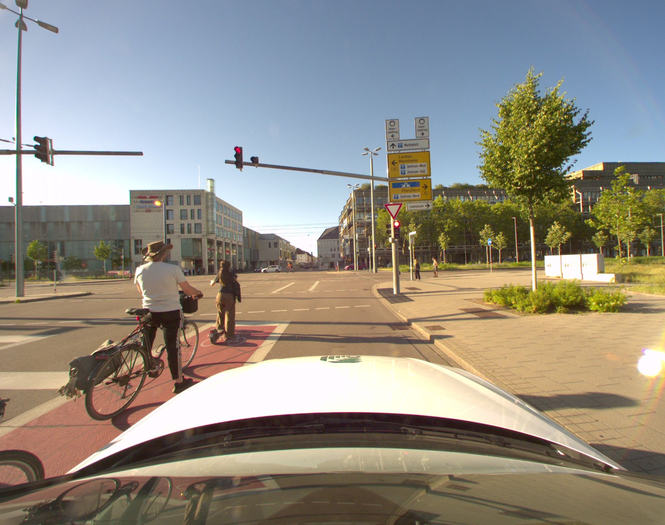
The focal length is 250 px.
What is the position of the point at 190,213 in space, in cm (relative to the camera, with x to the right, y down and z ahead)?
(-3634, -1163, 6157)

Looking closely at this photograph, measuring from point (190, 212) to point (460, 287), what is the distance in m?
66.3

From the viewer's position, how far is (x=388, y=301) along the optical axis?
910 centimetres

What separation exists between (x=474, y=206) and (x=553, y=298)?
191 ft

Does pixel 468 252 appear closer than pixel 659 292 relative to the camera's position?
No

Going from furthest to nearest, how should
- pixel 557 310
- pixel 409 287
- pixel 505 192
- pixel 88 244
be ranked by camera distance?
pixel 88 244 → pixel 409 287 → pixel 505 192 → pixel 557 310

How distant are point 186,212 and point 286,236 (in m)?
39.3

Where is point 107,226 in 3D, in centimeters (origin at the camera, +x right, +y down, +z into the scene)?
(-5551, -809, 6001)

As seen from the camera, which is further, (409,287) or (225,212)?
(225,212)

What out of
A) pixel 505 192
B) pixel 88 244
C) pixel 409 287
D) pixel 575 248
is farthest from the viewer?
pixel 575 248

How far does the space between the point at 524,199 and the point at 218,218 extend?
73.6m

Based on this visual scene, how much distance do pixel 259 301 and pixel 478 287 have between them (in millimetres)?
10076

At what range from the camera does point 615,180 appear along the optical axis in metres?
17.7

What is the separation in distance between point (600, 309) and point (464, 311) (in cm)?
295

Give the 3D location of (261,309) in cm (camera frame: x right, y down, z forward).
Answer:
(-245, 155, 811)

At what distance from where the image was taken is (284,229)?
1453 inches

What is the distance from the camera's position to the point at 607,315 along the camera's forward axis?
18.0ft

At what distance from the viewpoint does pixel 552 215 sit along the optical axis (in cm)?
6642

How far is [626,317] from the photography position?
5227 mm

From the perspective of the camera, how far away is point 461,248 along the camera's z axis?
69188mm

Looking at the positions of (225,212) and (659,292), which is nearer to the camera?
(659,292)

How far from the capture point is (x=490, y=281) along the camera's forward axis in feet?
47.0

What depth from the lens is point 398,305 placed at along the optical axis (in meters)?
8.30
